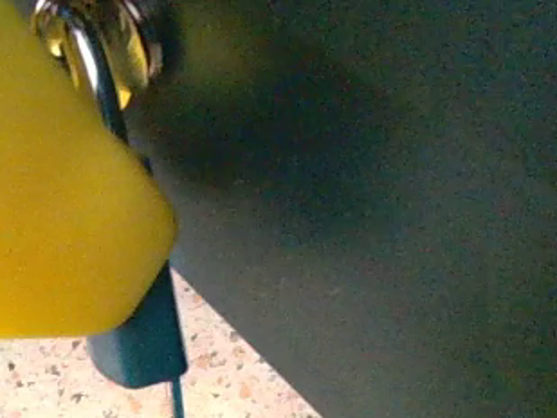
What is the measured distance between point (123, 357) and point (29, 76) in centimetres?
3.6

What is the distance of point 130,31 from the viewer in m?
0.09

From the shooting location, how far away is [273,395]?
0.14 meters

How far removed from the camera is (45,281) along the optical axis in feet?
0.20

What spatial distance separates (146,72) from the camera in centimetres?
8.7

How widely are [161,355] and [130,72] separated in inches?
1.36

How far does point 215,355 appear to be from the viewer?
14.2cm

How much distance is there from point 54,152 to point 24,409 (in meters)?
0.11

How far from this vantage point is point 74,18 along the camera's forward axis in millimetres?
80

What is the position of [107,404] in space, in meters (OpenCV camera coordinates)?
(-0.036, 0.041, 0.141)

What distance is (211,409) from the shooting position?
0.446ft

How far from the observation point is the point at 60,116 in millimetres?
57

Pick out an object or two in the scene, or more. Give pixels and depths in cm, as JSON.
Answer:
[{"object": "padlock", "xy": [145, 337], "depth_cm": 7.7}]

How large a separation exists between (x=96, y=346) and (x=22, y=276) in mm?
22

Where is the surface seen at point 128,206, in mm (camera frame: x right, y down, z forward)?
(-14, 0, 67)
